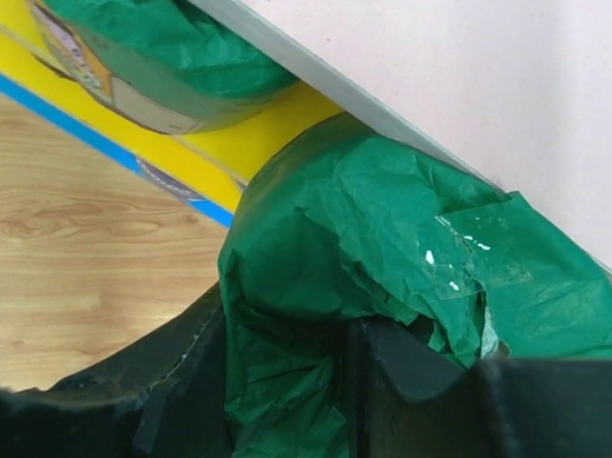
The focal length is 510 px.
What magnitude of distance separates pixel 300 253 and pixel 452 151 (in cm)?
3.9

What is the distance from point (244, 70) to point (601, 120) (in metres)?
0.08

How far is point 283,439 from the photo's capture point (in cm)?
12.1

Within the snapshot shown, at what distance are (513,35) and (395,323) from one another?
0.07m

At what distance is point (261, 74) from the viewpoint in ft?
0.38

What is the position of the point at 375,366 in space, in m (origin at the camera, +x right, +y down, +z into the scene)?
(0.011, 0.022, 0.082)

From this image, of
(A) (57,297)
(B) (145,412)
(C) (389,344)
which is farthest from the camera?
(A) (57,297)

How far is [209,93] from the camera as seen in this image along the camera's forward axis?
0.12 metres

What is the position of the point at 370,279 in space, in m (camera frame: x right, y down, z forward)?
(0.014, 0.011, 0.108)

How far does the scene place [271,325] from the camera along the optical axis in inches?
4.56

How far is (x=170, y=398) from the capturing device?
0.07 meters

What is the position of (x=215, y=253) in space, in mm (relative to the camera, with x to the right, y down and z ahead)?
(-87, 24, 490)

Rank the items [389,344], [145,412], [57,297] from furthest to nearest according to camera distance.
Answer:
1. [57,297]
2. [389,344]
3. [145,412]

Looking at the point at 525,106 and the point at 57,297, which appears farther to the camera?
the point at 57,297

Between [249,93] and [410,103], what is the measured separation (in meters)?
0.04

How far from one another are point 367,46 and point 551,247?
5.7 cm

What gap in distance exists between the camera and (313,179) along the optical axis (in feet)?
0.36

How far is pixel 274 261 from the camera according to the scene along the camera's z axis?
0.11m

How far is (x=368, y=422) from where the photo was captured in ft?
0.21

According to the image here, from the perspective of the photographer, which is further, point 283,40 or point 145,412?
point 283,40

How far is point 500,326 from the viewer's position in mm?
108

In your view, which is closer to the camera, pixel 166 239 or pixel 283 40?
pixel 283 40

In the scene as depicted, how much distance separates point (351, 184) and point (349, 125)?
0.03 metres
